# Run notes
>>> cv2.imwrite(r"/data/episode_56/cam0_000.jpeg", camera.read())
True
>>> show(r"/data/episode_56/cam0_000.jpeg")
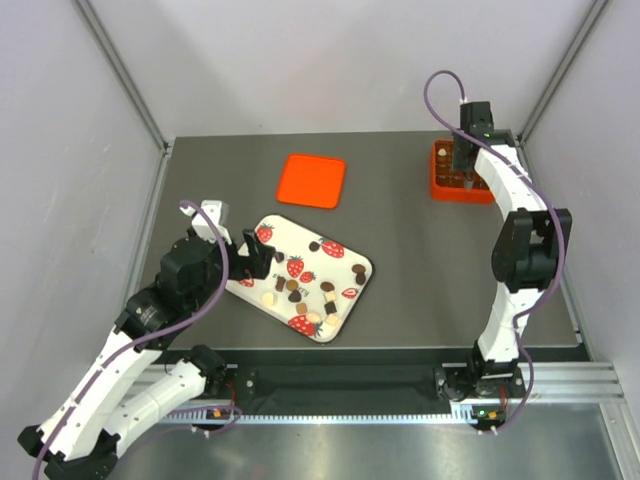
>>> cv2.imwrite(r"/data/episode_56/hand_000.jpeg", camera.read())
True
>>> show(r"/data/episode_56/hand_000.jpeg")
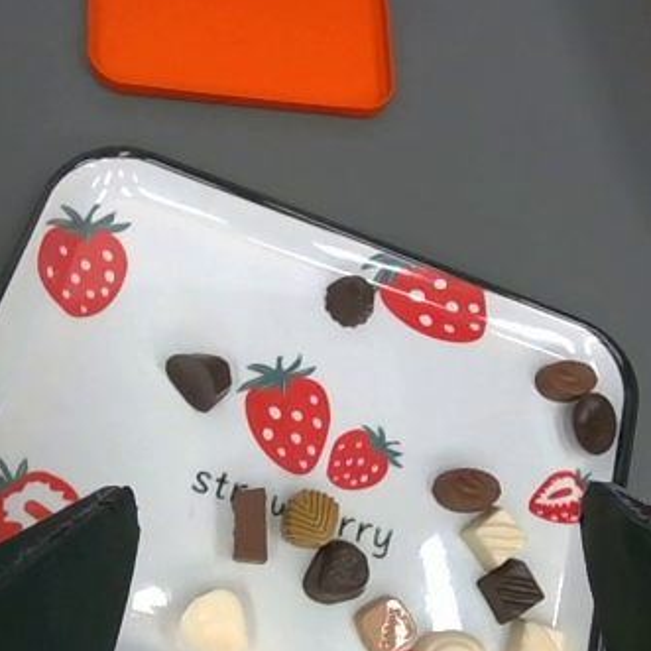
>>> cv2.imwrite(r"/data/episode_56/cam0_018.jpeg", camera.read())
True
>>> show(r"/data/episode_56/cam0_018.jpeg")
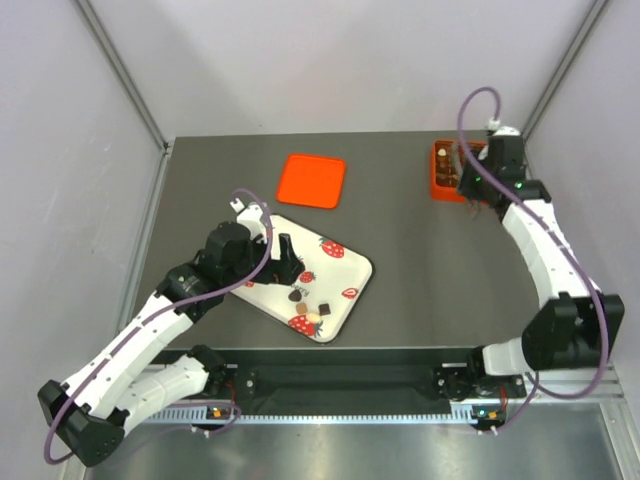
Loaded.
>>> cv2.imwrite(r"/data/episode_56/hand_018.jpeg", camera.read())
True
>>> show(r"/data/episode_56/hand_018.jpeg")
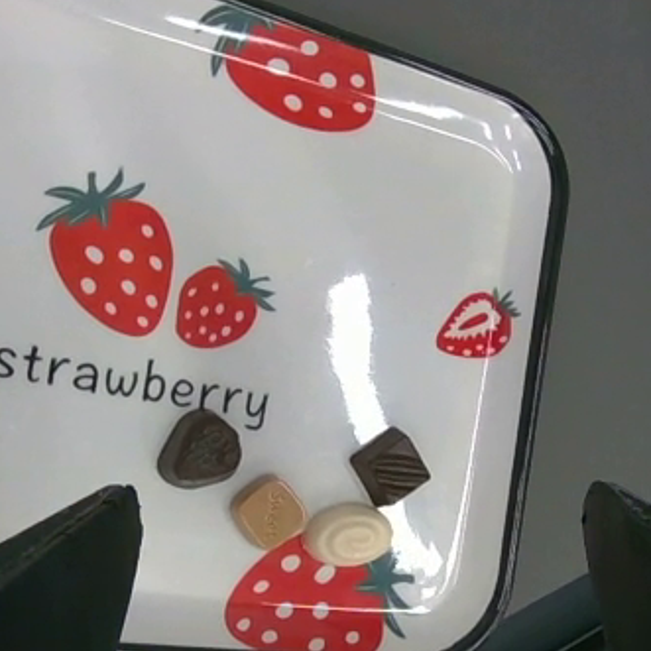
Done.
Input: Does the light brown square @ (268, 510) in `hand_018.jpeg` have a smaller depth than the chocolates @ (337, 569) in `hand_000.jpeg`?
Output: yes
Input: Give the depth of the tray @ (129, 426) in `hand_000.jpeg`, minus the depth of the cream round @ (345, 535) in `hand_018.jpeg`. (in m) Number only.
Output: 0.064
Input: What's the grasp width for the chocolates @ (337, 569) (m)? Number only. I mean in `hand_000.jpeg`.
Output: 0.029
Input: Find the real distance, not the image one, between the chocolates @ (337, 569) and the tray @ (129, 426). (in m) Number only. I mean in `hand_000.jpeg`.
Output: 0.127
